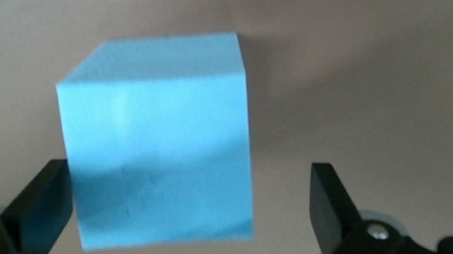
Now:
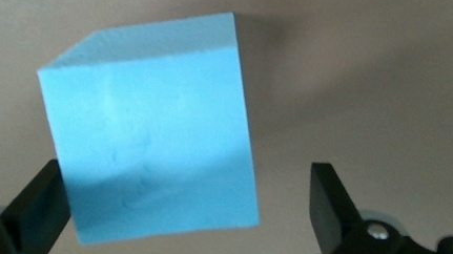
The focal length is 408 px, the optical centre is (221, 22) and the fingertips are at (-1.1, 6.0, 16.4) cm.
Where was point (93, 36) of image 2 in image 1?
[102, 48]
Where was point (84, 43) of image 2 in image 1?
[96, 56]
